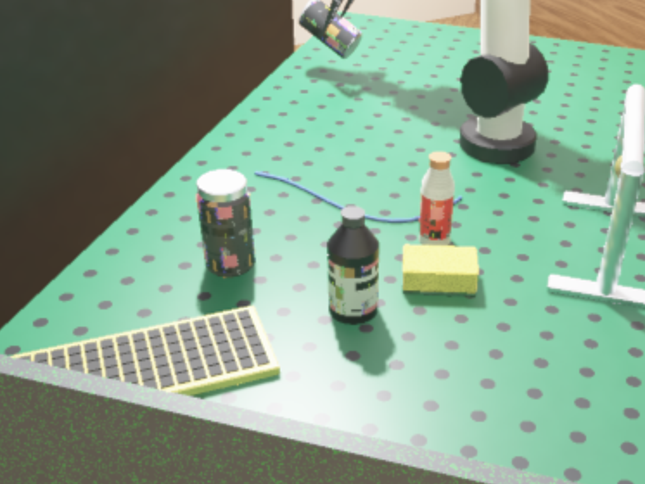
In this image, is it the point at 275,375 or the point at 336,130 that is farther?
the point at 336,130

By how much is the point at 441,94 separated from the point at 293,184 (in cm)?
48.2

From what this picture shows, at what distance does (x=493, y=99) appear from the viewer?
1404 mm

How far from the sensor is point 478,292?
1142 millimetres

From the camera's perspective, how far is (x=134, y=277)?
1.191 meters

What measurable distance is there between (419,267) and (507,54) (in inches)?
18.35

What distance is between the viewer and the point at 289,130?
157.9 cm

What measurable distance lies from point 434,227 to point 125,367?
48.3cm

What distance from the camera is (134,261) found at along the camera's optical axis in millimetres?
1224

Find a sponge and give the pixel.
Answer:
(440, 270)

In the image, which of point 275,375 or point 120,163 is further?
point 120,163

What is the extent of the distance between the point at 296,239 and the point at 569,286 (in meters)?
0.413

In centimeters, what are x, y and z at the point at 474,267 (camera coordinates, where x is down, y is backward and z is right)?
(3.4, -112.5, 20.9)

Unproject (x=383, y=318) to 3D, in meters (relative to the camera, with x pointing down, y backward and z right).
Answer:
(0.103, -1.098, 0.081)

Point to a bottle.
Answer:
[353,270]

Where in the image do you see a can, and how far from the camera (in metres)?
(336, 30), 1.715 metres

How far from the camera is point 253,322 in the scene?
1.072 metres

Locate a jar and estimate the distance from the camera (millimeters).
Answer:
[225, 223], 1131 millimeters

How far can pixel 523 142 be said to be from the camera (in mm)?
1452

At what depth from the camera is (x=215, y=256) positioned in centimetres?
116.4
